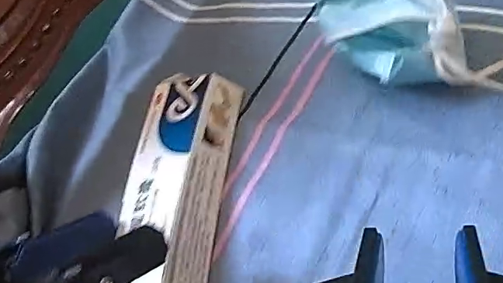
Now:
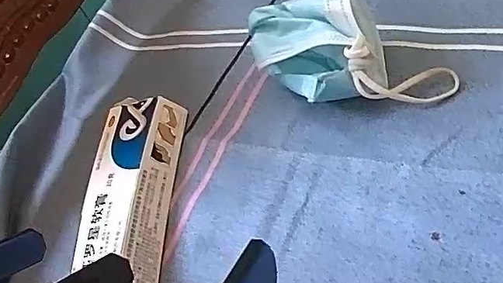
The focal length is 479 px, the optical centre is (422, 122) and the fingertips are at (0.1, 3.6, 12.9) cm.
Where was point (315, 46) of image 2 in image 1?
[392, 22]
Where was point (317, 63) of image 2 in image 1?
[391, 43]
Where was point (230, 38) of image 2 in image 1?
[290, 12]
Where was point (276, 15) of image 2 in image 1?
out of view
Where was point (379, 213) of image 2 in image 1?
[457, 216]
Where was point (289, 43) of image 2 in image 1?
[363, 16]
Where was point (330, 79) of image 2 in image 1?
[408, 58]
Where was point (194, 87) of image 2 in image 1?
[250, 64]
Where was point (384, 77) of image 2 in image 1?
[465, 61]
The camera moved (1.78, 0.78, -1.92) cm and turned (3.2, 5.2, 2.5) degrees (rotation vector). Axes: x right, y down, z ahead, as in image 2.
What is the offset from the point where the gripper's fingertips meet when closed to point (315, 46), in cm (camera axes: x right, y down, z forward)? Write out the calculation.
Match in image 1: (392, 22)
Lens distortion: small
Without the rotation = (392, 22) rotated by (-3.2, -5.2, -2.5) degrees = (345, 51)
Parallax in x = 345 − 315 = 30 px
Pixels from centre = 345 − 422 = -77 px
Depth = (focal length × move right − pixels from centre × move ahead) / parallax = (479 × 1.78 − (-77) × (-1.92)) / 30 = (852.62 − 147.84) / 30 = 704.78 / 30 = 23.5 cm
Right of the camera ≈ -5.4 cm
Down from the camera ≈ -3.8 cm
Offset = (right, down, depth) − fingertips = (-5.4, -3.8, 23.5) − (0.1, 3.6, 12.9) = (-5.5, -7.4, 10.6) cm
Between the fingers? no
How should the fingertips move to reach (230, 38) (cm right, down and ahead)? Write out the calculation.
Match in image 1: (290, 12)
Lens distortion: too large to triangulate
Depth ≈ 31.0 cm
Right of the camera ≈ -13.3 cm
Down from the camera ≈ -5.8 cm
Offset = (right, down, depth) − fingertips = (-13.3, -5.8, 31.0) − (0.1, 3.6, 12.9) = (-13.4, -9.4, 18.1) cm
Between the fingers? no
